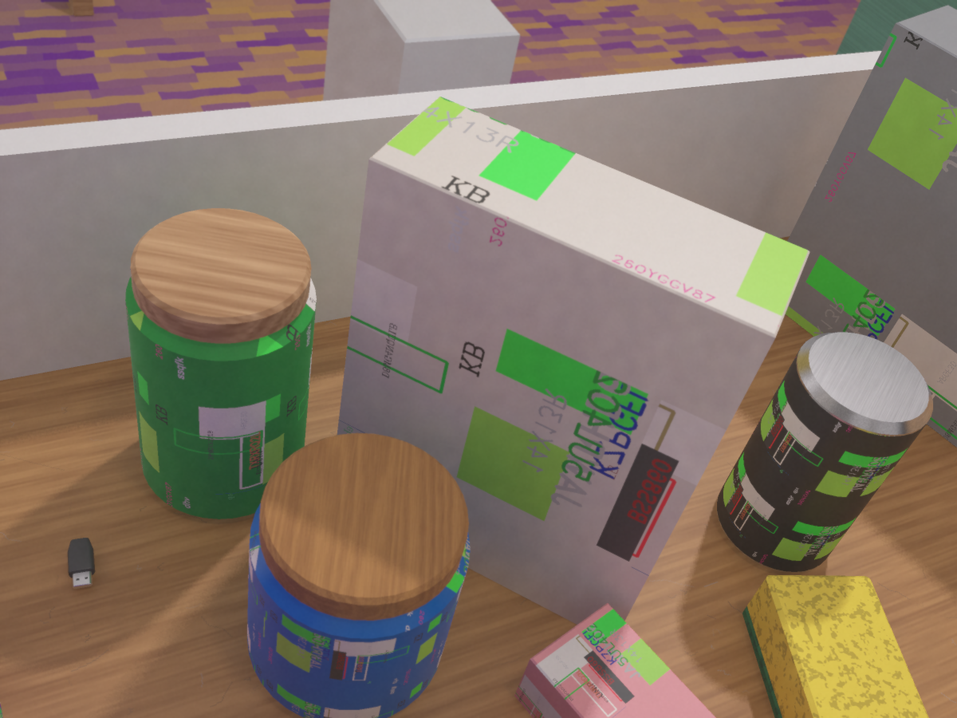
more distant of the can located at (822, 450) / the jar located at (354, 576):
The can.
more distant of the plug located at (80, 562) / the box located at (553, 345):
The plug.
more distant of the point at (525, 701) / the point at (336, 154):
The point at (336, 154).
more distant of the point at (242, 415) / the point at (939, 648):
The point at (939, 648).
